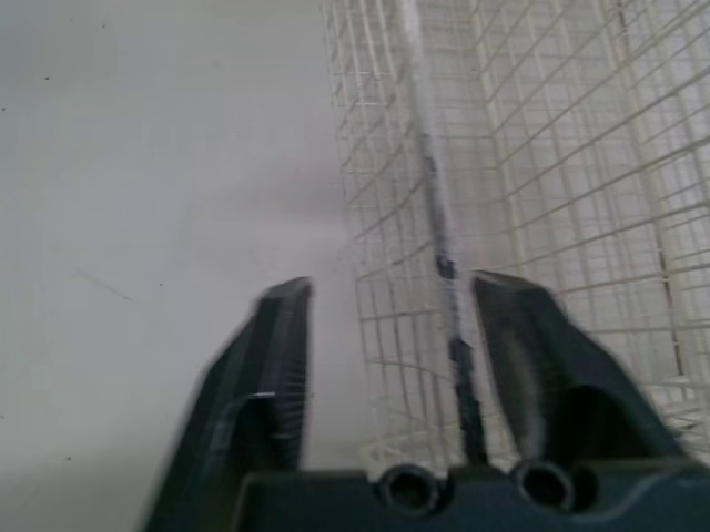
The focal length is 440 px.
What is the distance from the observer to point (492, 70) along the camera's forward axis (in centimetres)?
20.5

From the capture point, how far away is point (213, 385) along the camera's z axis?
0.222ft

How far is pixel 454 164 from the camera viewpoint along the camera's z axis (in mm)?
192

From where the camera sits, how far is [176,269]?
0.519ft

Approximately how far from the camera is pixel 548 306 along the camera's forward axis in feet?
0.255

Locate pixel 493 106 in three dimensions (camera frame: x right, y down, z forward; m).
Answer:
(0.064, -0.075, 0.201)

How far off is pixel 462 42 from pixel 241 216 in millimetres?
135

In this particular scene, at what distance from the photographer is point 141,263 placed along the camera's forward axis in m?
0.156

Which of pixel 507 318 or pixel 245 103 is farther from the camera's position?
pixel 245 103

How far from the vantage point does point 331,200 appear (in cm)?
17.7

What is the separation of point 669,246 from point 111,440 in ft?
0.851

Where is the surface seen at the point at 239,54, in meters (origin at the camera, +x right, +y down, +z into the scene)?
(-0.049, -0.088, 0.179)

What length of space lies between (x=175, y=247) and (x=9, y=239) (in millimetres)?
54

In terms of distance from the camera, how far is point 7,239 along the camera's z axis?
14.7 centimetres

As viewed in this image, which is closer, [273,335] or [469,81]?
[273,335]

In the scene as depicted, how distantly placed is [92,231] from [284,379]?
122 millimetres

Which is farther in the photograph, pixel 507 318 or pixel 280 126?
pixel 280 126

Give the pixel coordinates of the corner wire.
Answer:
[443, 266]
